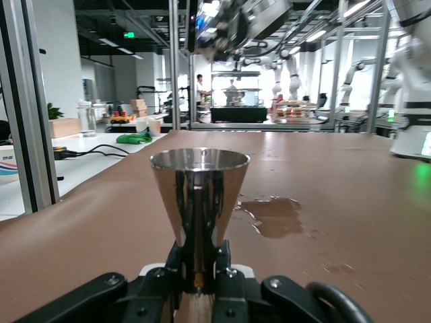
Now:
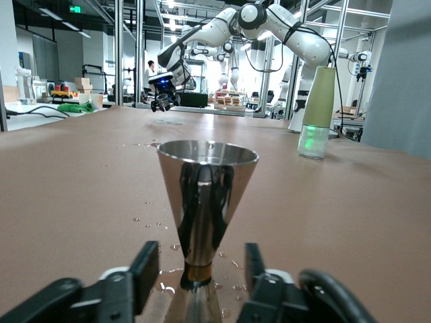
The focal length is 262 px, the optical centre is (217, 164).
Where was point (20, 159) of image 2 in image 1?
[70, 268]
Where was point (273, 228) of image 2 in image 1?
out of view
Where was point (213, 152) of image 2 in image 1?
moved
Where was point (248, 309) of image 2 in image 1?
on the gripper
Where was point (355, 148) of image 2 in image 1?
out of view
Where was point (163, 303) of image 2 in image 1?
out of view
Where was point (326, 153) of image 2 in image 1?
out of view
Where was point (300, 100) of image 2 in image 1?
[412, 115]
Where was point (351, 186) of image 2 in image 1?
out of view
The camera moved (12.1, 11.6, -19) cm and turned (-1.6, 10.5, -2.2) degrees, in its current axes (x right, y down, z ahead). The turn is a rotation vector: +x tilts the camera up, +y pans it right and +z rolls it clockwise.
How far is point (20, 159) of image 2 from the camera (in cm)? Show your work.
In image 1: (70, 268)
Lens distortion: small
Corrected for the turn = (70, 268) rotated by (1.6, -10.5, 2.2) degrees = (-4, 266)
Disparity in y = 266 - 159 = 107 px
Pixels from centre = 266 - 164 = 102 px
Depth = (focal length * move down - pixels from centre * move ahead) / disparity = (262 * 11.6 - 102 * (-19)) / 107 = (3039.2 - (-1938)) / 107 = 4977.2 / 107 = 46.5 cm
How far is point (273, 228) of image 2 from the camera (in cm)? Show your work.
In image 1: out of view, so can't triangulate
Estimated depth: about 29.9 cm
